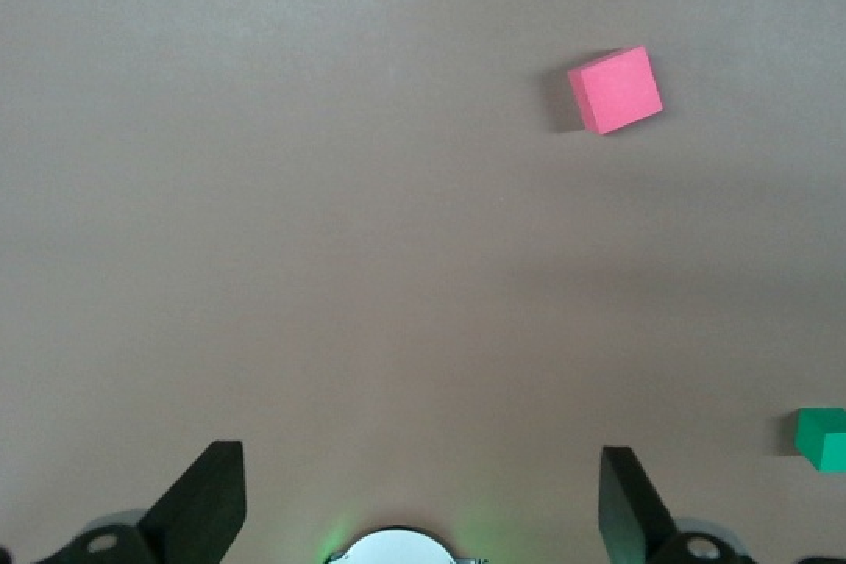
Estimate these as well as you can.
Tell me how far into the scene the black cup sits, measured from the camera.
I can't answer that: there isn't a black cup in the photo.
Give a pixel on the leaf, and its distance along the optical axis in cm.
This image doesn't seem to have a leaf in it.
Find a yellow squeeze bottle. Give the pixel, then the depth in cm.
I don't see a yellow squeeze bottle.
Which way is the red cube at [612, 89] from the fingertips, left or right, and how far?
Laterally, the red cube at [612, 89] lies away from the gripper tips by 14.2 centimeters to the right.
